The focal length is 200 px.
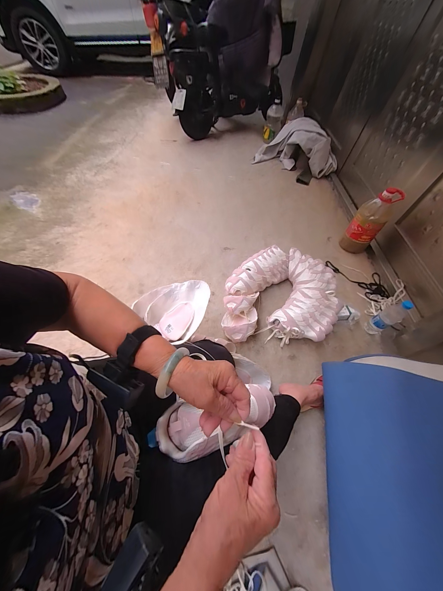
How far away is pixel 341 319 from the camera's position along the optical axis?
956 mm

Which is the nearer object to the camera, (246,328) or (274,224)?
(246,328)

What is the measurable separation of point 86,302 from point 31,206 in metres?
1.744

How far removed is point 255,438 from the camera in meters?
0.239

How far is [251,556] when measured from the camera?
0.556 meters

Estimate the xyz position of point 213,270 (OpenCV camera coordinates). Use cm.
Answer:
(-4.6, -13.7, 109.7)

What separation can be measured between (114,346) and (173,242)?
1.021 meters

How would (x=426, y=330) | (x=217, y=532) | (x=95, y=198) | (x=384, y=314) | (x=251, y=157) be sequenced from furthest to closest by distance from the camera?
(x=251, y=157), (x=95, y=198), (x=384, y=314), (x=426, y=330), (x=217, y=532)

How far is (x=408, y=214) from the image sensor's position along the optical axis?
1.087 meters

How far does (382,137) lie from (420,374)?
156.5 centimetres

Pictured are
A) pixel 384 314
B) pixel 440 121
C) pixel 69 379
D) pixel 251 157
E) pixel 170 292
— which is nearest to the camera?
pixel 69 379

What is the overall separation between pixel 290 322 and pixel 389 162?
1279mm

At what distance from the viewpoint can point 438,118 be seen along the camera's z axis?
978 mm

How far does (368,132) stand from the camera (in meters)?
1.437

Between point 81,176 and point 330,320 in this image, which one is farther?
point 81,176

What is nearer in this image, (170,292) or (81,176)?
(170,292)

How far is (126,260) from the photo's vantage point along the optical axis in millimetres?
1121

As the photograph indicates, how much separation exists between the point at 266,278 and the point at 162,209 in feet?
3.010

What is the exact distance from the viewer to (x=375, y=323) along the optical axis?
0.872 m

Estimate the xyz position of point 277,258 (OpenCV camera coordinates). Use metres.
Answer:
(0.276, -0.180, 0.989)

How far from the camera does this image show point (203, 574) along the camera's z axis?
16.5 cm

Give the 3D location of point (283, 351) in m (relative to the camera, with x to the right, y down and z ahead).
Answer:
(0.264, 0.239, 0.863)

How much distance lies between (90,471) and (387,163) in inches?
73.39
